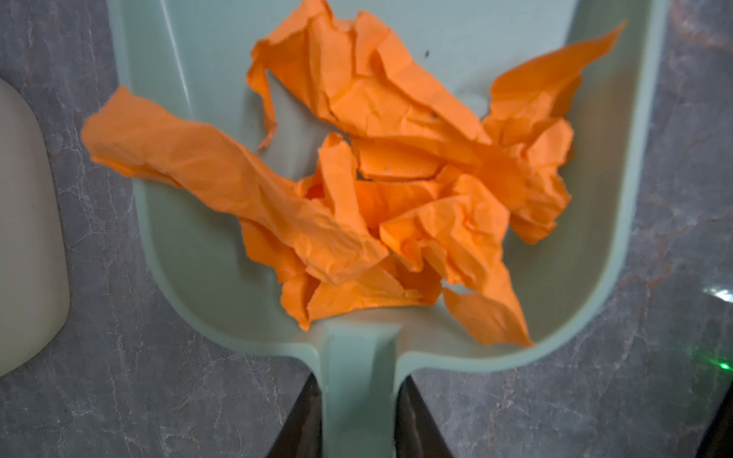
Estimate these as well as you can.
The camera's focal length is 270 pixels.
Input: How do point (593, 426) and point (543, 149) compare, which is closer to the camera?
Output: Measured from the camera, the closer of point (593, 426) and point (543, 149) is point (543, 149).
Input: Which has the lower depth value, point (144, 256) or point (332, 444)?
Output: Measured from the camera, the closer of point (144, 256) and point (332, 444) is point (332, 444).
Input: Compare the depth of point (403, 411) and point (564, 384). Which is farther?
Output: Between point (564, 384) and point (403, 411), the one that lies farther from the camera is point (564, 384).
